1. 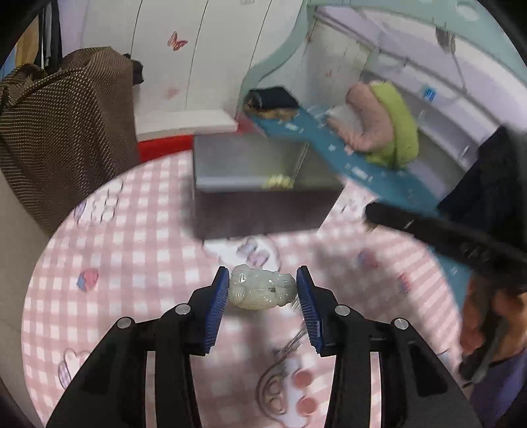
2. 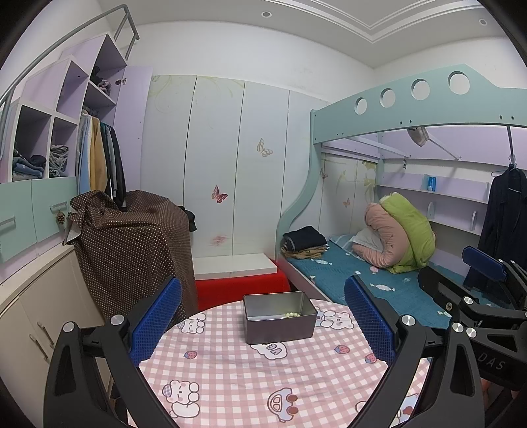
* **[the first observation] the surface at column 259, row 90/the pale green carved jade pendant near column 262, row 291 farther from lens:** The surface at column 259, row 90
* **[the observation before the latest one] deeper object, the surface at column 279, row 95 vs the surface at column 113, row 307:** The surface at column 279, row 95
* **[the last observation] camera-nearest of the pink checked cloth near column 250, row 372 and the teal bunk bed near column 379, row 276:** The pink checked cloth
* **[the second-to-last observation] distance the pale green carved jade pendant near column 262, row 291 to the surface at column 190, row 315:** 5.4 centimetres
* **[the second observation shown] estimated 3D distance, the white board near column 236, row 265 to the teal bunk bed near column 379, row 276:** 105.4 centimetres
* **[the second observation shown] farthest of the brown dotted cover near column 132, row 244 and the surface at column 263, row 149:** The surface at column 263, row 149
